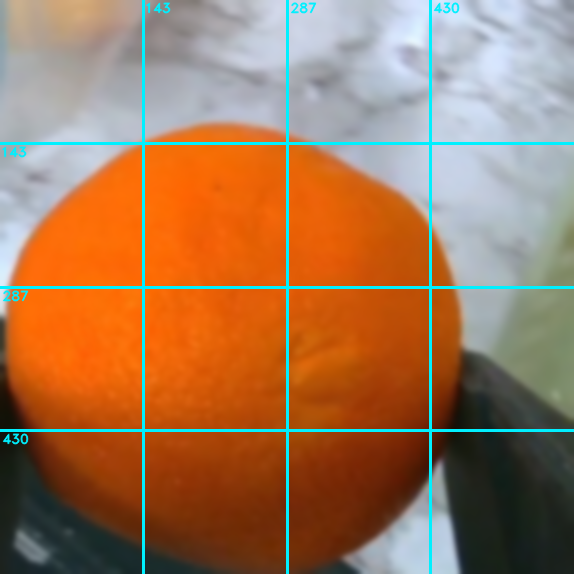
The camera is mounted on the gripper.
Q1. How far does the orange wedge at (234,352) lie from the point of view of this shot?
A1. 10.8 cm

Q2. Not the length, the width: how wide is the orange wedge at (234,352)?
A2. 6.9 cm

